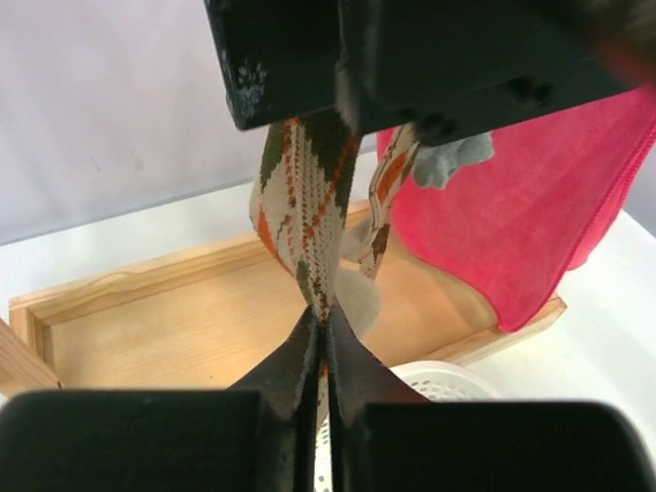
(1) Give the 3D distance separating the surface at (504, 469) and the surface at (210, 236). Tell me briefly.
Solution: The distance of the surface at (504, 469) from the surface at (210, 236) is about 0.602m.
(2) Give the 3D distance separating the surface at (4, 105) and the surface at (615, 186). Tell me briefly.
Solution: The distance of the surface at (4, 105) from the surface at (615, 186) is about 0.590m.
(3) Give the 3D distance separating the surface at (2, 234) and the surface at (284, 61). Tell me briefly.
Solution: The distance of the surface at (2, 234) from the surface at (284, 61) is about 0.643m.
